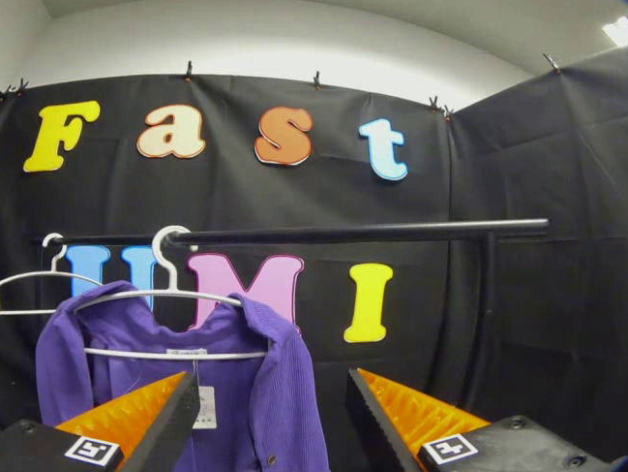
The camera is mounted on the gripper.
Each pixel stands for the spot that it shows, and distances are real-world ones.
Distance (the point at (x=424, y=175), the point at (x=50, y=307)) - 1456 mm
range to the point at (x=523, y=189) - 903 mm
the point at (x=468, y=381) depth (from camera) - 225 mm
